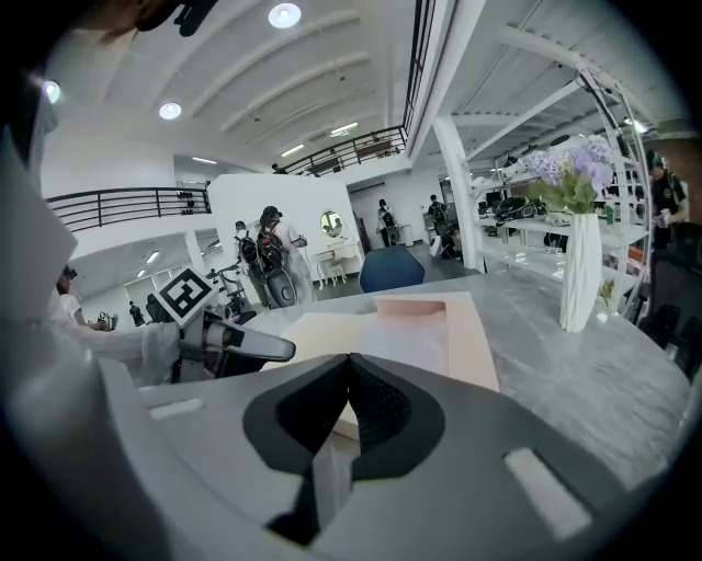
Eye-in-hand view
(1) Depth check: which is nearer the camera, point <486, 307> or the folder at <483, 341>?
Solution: the folder at <483, 341>
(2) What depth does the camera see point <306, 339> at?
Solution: 43.2 centimeters
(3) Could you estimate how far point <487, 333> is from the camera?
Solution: 26.3 centimeters
